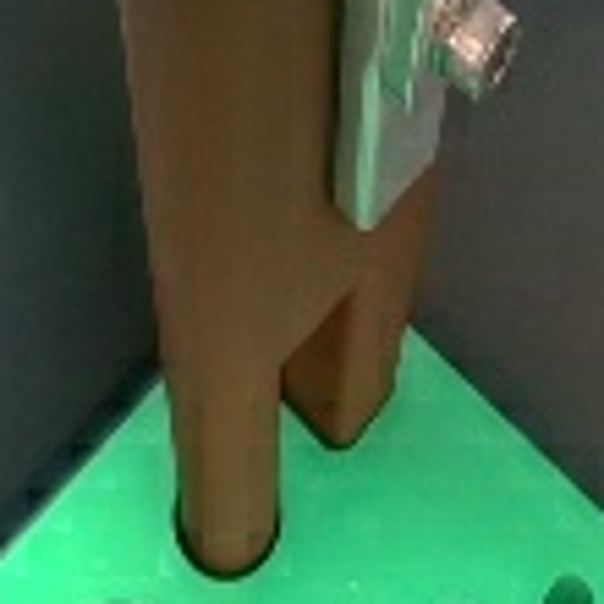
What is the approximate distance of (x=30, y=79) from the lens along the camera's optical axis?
214 millimetres

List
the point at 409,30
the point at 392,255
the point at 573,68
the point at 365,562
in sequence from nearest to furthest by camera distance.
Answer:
the point at 409,30 < the point at 392,255 < the point at 365,562 < the point at 573,68

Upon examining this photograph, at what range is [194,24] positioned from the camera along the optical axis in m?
0.109

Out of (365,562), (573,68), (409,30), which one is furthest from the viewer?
(573,68)

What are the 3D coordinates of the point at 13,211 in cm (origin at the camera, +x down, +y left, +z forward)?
(-1.8, 7.6, 22.3)

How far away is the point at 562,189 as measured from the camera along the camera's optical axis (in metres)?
0.253

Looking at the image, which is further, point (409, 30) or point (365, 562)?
point (365, 562)

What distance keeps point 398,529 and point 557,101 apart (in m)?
0.109

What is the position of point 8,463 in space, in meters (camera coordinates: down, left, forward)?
(0.035, 0.085, 0.245)

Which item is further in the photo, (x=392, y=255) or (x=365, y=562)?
(x=365, y=562)

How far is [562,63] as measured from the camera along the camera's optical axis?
0.251 m

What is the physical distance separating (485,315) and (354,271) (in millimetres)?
109

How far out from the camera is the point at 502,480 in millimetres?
215

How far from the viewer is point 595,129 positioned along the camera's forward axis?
247 mm

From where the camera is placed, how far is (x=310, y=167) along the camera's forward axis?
0.136 m

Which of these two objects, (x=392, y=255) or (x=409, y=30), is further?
(x=392, y=255)

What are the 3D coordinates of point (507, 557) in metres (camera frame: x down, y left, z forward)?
(0.045, -0.049, 0.206)

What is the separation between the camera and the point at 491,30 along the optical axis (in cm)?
11.8

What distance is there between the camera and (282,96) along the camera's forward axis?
12.2cm

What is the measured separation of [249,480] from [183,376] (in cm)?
3.0

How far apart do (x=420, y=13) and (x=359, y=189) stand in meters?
0.029

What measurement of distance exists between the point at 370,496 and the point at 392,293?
1.70 inches

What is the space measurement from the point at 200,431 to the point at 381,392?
61mm
